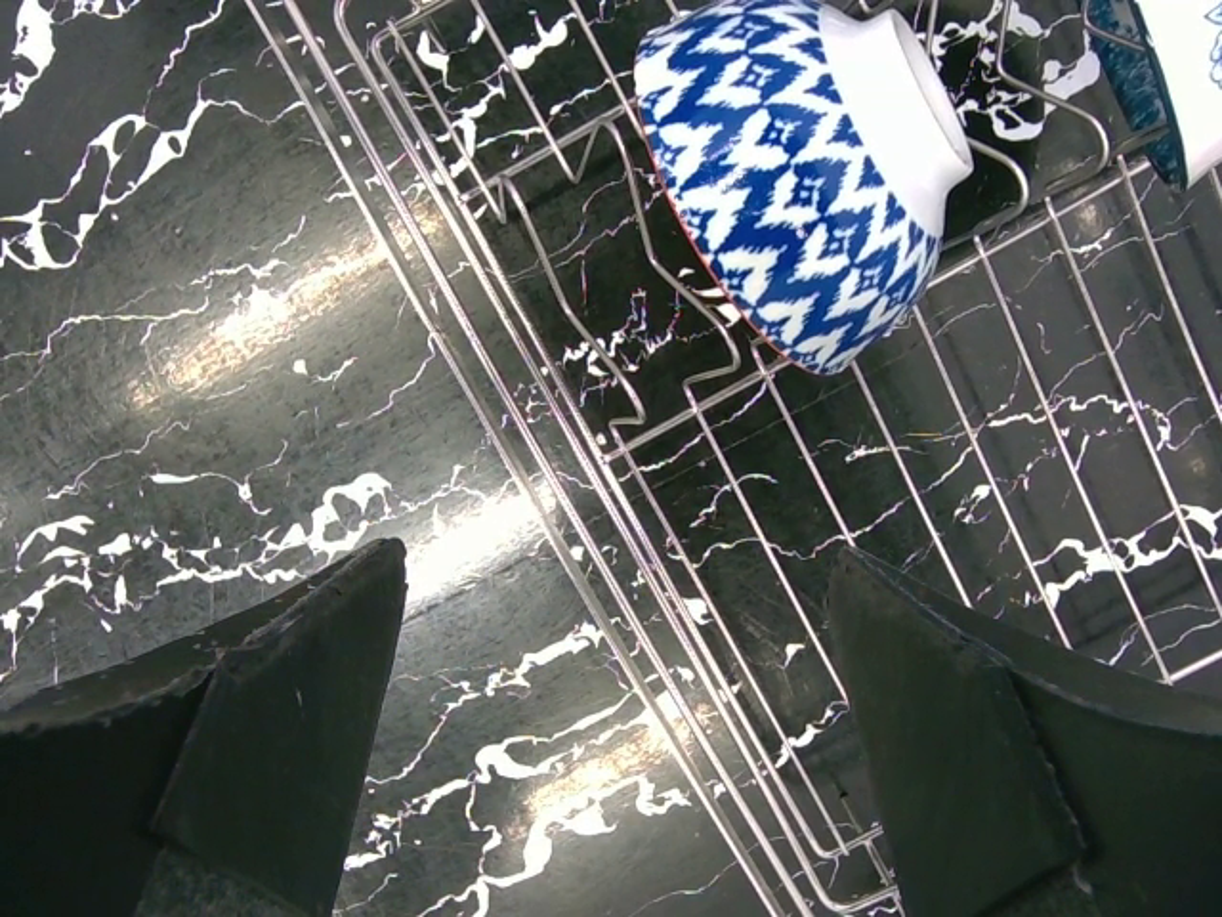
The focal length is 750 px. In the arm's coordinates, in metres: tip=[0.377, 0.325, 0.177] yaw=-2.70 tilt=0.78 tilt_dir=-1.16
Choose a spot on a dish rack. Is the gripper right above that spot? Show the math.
Dish rack: pixel (676, 444)
Spot straight below the gripper: (604, 483)
Offset right in the picture ~ 0.031 m
Offset up in the picture ~ 0.013 m
Picture right, in the arm's axes = (cos(yaw), sin(yaw)) = (cos(-2.70), sin(-2.70)) = (-0.904, -0.427)
Picture up, in the arm's axes = (-sin(yaw), cos(yaw)) = (0.427, -0.904)
Move = offset right * picture right + offset up * picture up = 0.031 * (-0.904, -0.427) + 0.013 * (0.427, -0.904) = (-0.022, -0.025) m
New position = tip + move = (0.377, 0.325) + (-0.022, -0.025) = (0.355, 0.300) m
Length of the move = sqrt((-0.022)**2 + (-0.025)**2) = 0.033 m
Lined up (within 0.02 m)? 0.033 >= 0.02, so no
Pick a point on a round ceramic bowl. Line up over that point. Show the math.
Round ceramic bowl: pixel (808, 144)
Spot straight below the gripper: (604, 483)
Offset right in the picture ~ 0.049 m
Offset up in the picture ~ 0.093 m
Picture right, in the arm's axes = (cos(yaw), sin(yaw)) = (cos(-2.70), sin(-2.70)) = (-0.904, -0.427)
Picture up, in the arm's axes = (-sin(yaw), cos(yaw)) = (0.427, -0.904)
Move = offset right * picture right + offset up * picture up = 0.049 * (-0.904, -0.427) + 0.093 * (0.427, -0.904) = (-0.005, -0.105) m
New position = tip + move = (0.377, 0.325) + (-0.005, -0.105) = (0.372, 0.220) m
Length of the move = sqrt((-0.005)**2 + (-0.105)**2) = 0.105 m
Lined up to begin with (within 0.02 m)? 0.105 >= 0.02, so no
